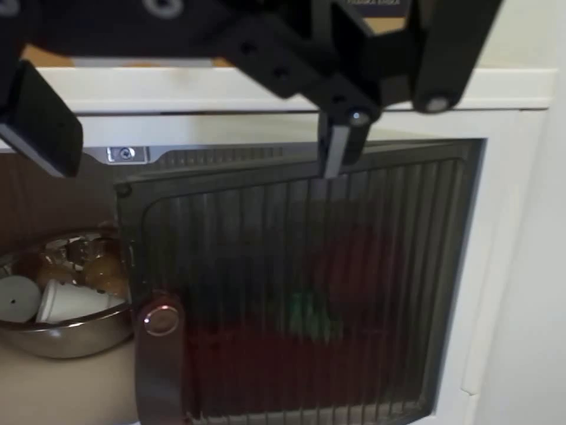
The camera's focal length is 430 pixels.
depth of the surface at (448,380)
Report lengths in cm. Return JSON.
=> {"result_cm": 31.2}
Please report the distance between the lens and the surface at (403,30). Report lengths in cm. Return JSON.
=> {"result_cm": 11.3}
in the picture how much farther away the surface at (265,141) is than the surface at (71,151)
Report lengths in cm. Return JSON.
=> {"result_cm": 7.4}
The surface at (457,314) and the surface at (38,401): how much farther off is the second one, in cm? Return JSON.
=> {"result_cm": 9.3}
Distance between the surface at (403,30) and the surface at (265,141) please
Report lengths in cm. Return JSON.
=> {"result_cm": 12.3}
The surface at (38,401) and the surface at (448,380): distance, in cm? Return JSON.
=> {"result_cm": 34.2}
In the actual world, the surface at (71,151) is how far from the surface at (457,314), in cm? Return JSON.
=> {"result_cm": 24.7}
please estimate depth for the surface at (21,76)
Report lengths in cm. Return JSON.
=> {"result_cm": 12.9}
